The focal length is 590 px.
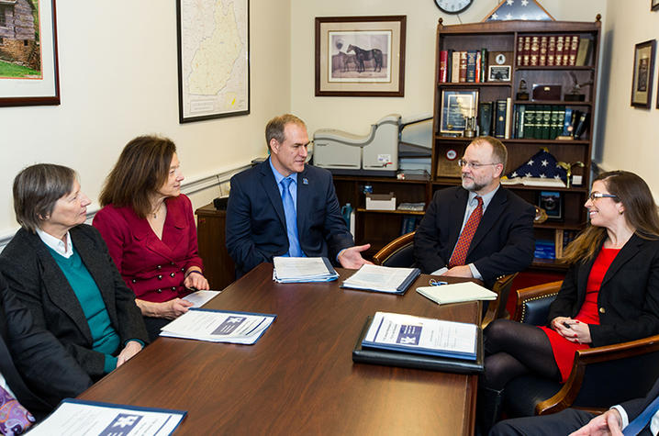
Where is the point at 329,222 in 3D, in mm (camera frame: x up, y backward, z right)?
(-25, -3256, -3)

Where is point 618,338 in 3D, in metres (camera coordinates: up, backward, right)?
(-0.45, -2.21, 1.08)

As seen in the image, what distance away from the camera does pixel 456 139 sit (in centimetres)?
495

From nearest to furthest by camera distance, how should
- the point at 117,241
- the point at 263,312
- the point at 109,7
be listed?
the point at 263,312, the point at 117,241, the point at 109,7

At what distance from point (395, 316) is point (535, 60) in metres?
3.66

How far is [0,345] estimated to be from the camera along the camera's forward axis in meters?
1.63

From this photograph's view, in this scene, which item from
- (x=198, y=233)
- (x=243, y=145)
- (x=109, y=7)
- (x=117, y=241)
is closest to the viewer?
(x=117, y=241)

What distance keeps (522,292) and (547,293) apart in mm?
120

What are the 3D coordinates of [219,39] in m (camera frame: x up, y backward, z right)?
(1.23, -4.10, -0.76)

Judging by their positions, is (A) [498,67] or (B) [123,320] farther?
(A) [498,67]

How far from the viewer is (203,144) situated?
401 centimetres

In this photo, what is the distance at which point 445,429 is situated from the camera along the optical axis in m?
1.29

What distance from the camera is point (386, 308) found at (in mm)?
2035

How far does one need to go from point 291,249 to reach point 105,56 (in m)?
1.34

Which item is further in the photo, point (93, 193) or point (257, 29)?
point (257, 29)

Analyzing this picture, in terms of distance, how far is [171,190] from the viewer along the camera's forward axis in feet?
8.55

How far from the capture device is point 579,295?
8.26 feet

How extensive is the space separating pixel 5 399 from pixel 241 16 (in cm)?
346

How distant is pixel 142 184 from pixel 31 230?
65cm

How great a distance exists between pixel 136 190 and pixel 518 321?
175 centimetres

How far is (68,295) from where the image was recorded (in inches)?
76.9

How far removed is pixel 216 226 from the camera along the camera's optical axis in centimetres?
372
